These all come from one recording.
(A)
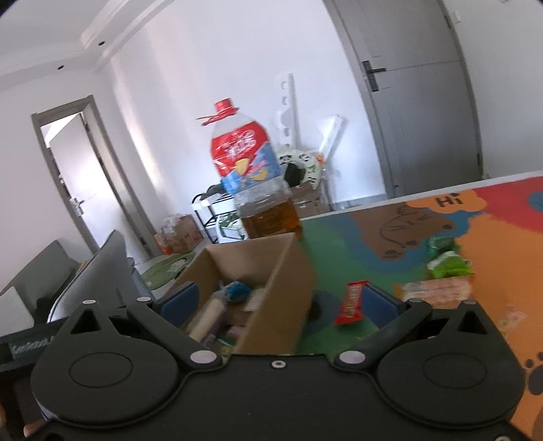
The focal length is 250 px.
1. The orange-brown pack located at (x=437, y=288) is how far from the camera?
23.3 centimeters, roughly.
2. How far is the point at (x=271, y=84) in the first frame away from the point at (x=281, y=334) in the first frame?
Somewhere around 185.7 centimeters.
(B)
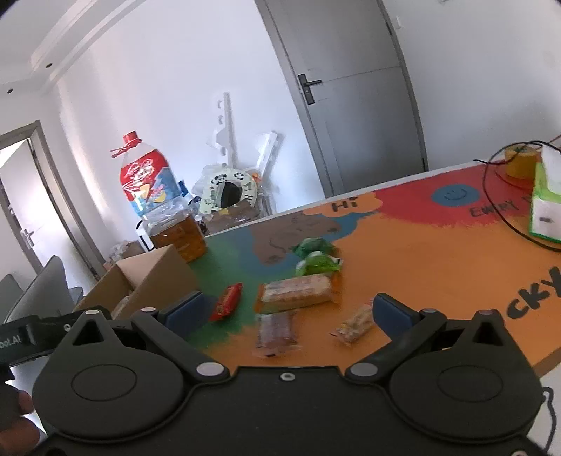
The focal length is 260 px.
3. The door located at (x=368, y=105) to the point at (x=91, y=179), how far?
Roughly 263.6 centimeters in a straight line.
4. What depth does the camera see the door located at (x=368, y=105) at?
I'd estimate 166.1 centimeters.
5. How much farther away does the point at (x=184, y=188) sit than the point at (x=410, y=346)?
199.2 centimeters more distance.
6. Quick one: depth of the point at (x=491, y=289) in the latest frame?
The depth is 21.6 centimeters.
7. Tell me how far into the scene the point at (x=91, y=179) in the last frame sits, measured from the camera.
Looks like 207.9 centimeters.
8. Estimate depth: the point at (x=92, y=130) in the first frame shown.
207.7 centimeters.
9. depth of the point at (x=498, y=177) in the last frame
38.9 centimeters or so.
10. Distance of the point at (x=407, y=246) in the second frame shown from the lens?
Its depth is about 33.7 centimeters.
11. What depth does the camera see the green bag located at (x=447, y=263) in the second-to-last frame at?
The depth is 25.7 centimeters.
